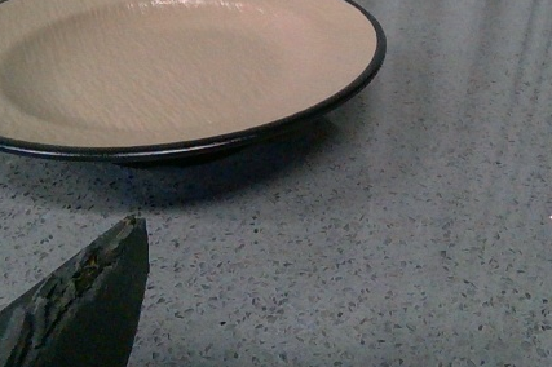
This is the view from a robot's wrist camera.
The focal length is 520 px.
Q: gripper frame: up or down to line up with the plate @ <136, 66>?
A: It's down in the gripper's frame.
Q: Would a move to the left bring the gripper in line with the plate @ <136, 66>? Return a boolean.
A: True
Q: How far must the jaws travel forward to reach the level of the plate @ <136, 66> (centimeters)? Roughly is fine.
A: Around 19 centimeters forward.
